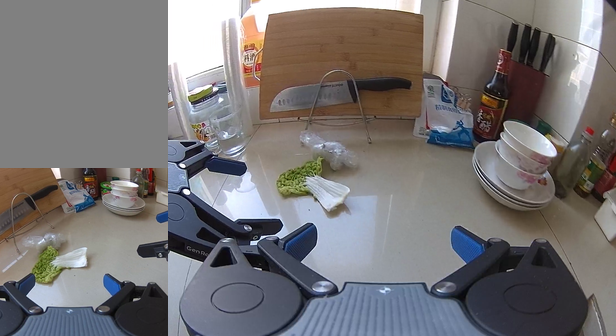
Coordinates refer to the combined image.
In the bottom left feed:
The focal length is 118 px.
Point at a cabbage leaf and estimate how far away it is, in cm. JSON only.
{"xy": [55, 264], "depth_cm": 26.3}
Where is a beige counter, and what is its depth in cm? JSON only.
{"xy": [110, 239], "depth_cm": 31.8}
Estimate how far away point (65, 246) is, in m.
0.321
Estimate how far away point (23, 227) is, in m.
0.434
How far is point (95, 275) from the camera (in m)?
0.240
